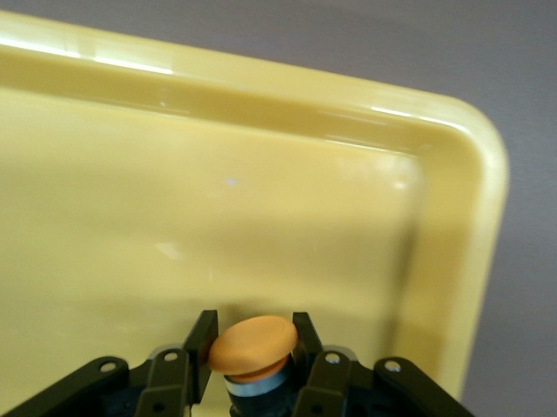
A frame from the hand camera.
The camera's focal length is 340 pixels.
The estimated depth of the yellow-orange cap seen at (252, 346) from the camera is five inches.
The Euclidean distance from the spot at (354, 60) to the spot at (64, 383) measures seven inches.
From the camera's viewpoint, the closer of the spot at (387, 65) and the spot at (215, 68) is the spot at (215, 68).
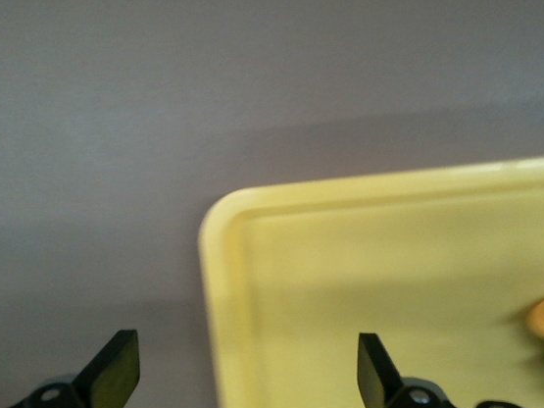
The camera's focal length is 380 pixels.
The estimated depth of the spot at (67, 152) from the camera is eleven inches.
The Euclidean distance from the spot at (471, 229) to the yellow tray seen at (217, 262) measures seven inches.
